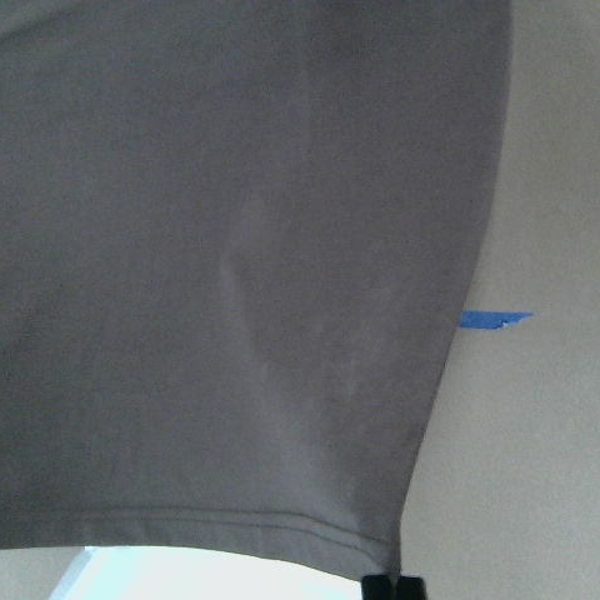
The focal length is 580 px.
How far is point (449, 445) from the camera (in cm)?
33.8
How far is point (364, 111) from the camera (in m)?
0.311
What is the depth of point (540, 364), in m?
0.306
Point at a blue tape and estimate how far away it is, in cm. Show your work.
Pixel: (474, 319)
Edges: (461, 320), (521, 320)
Apparent size = 521 - 461 = 60 px
Actual size ≈ 3.1 cm
Depth = focal length * actual size / apparent size = 580 * 3.1 / 60 = 30.0 cm
